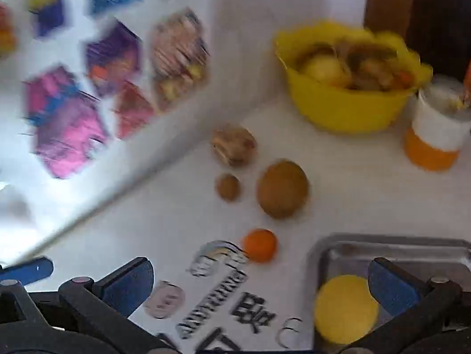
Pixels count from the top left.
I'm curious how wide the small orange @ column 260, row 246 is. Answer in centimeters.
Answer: About 3.5 cm
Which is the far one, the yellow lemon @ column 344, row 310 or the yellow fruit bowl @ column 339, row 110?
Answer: The yellow fruit bowl
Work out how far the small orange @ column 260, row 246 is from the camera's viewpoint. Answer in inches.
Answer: About 12.4 in
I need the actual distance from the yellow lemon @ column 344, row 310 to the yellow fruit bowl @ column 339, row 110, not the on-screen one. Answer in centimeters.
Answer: About 24.7 cm
